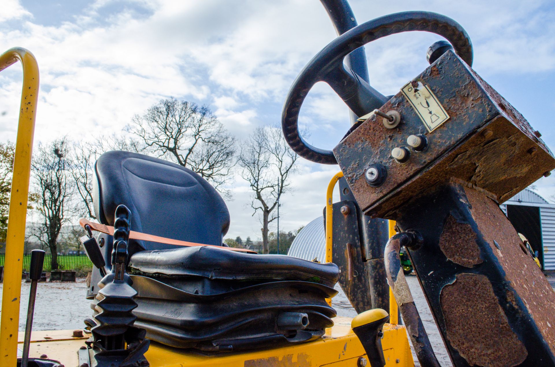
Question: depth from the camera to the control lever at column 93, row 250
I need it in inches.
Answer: around 44.0 in

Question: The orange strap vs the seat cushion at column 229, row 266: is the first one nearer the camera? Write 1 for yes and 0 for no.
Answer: 0

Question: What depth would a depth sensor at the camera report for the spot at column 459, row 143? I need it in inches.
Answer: around 37.6 in

